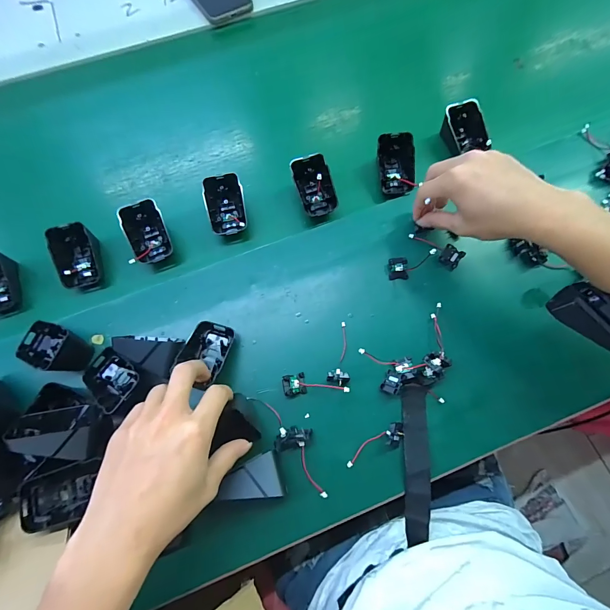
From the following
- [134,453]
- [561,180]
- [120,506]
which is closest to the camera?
[120,506]

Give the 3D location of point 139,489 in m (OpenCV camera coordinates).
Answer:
(-0.107, 0.119, 0.215)

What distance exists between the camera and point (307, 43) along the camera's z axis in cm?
59.5

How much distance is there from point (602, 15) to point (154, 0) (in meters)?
1.01

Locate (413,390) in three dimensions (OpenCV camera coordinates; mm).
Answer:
(114, 90, 349)

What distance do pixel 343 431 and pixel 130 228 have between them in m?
0.33

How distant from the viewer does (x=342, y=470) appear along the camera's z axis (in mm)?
326

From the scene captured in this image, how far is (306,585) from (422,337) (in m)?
0.34

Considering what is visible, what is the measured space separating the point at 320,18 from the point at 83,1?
394mm

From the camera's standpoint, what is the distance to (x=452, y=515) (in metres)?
0.40

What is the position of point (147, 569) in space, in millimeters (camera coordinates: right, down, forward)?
(-99, 166, 209)

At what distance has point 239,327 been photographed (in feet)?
1.22

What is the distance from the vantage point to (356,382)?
351mm

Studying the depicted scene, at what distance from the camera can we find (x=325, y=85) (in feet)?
2.14

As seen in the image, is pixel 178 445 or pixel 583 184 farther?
pixel 583 184

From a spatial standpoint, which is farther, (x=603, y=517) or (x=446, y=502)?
(x=603, y=517)

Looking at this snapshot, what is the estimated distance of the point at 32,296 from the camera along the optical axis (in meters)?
0.39

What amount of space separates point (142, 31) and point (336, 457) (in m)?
0.69

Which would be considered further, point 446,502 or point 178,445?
point 446,502

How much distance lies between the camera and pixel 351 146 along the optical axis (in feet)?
2.41

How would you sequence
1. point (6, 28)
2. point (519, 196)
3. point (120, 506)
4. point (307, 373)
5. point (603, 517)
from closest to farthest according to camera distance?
point (120, 506), point (519, 196), point (307, 373), point (6, 28), point (603, 517)

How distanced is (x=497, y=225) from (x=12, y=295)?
0.51m

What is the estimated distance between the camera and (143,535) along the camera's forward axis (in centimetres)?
20.5
